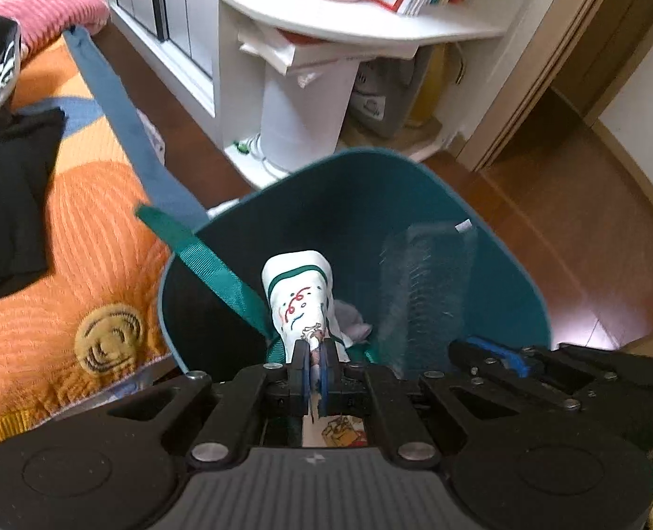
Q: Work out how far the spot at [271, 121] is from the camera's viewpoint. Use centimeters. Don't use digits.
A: Sixty-eight centimetres
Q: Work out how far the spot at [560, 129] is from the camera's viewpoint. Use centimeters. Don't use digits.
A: One hundred nineteen centimetres
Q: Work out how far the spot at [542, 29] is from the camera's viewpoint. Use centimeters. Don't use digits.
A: Fifty-two centimetres
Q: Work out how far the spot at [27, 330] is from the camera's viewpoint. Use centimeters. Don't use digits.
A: Twenty-one centimetres
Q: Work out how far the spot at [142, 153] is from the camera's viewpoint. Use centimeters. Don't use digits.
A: Thirty centimetres
